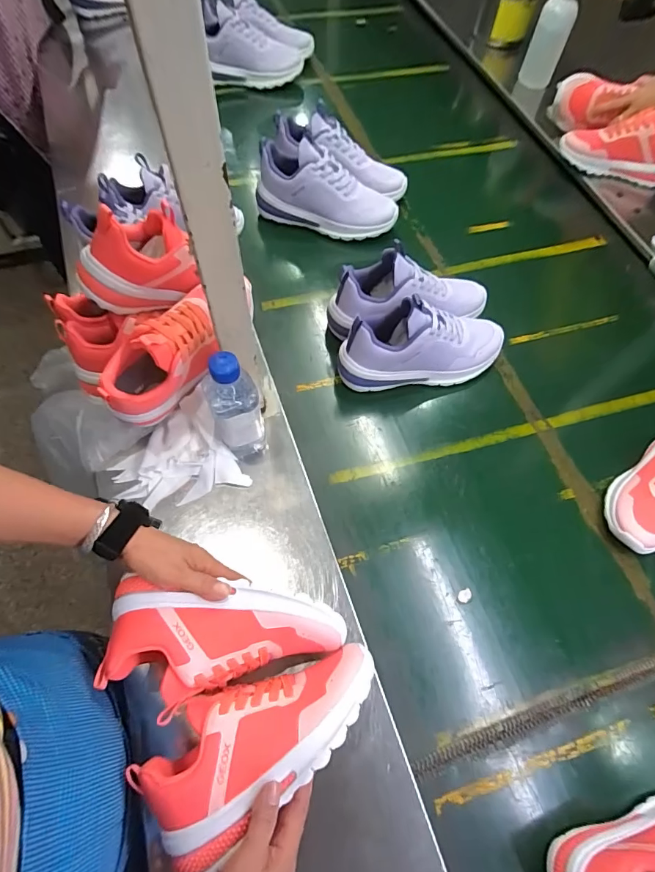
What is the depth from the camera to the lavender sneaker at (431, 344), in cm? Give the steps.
Opposite edges: (338, 349), (504, 339)
True span across the line of sight ≈ 25.3 cm
Span in the image = √((504 − 338)² + (349 − 339)²) = 166 px
Focal length ≈ 420 px
Distance = focal length × true span / span in the image = 420 × 25.3 / 166 = 64.0 cm
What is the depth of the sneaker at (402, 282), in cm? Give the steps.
Opposite edges: (327, 319), (487, 293)
True span across the line of sight ≈ 25.8 cm
Span in the image = √((487 − 327)² + (319 − 293)²) = 162 px
Distance = focal length × true span / span in the image = 420 × 25.8 / 162 = 66.9 cm
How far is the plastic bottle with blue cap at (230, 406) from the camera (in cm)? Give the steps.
Opposite edges: (218, 351), (249, 460)
True span across the line of sight ≈ 13.9 cm
Span in the image = √((249 − 218)² + (460 − 351)²) = 113 px
Distance = focal length × true span / span in the image = 420 × 13.9 / 113 = 51.7 cm
